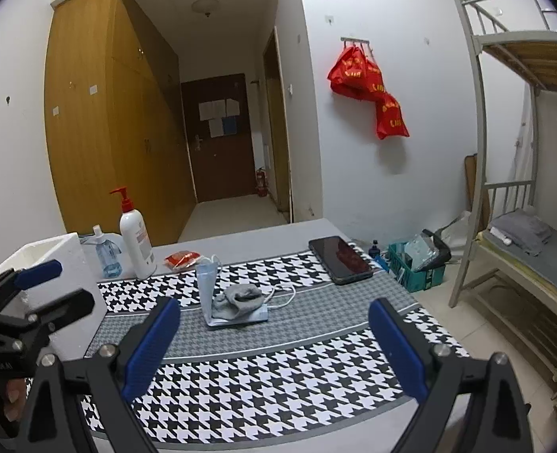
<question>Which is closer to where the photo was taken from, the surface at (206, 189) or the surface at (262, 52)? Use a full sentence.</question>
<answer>Of the surface at (206, 189) and the surface at (262, 52), the camera is closer to the surface at (262, 52).</answer>
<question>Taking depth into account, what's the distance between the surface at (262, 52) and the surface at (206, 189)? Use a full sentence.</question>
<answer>From the surface at (262, 52) to the surface at (206, 189) it is 2360 mm.</answer>
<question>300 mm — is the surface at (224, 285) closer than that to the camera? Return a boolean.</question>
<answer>False</answer>
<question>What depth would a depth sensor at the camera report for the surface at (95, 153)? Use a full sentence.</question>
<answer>From the viewpoint of this photo, the surface at (95, 153) is 1187 mm away.</answer>
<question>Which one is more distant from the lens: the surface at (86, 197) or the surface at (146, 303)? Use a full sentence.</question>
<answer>As for the surface at (86, 197) and the surface at (146, 303), the farther away is the surface at (86, 197).</answer>
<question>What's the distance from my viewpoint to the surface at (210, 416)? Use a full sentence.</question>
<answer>The z-distance from the camera to the surface at (210, 416) is 192 mm.</answer>
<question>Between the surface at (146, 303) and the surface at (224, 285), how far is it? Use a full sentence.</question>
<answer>Going straight from the surface at (224, 285) to the surface at (146, 303) covers 155 mm.</answer>
